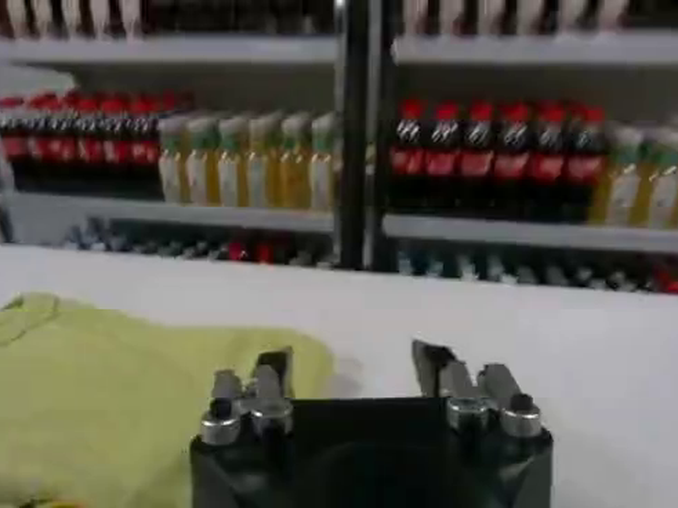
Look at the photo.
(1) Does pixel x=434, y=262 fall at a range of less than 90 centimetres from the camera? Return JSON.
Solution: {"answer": false}
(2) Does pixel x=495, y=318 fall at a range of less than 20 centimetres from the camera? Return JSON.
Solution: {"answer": false}
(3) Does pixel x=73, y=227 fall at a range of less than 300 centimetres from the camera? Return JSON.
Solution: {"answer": true}
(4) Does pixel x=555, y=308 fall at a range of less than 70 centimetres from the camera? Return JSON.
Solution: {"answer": true}
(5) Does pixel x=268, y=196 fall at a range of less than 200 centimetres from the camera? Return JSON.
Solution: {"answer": true}
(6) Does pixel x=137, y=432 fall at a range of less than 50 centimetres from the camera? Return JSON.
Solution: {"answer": true}
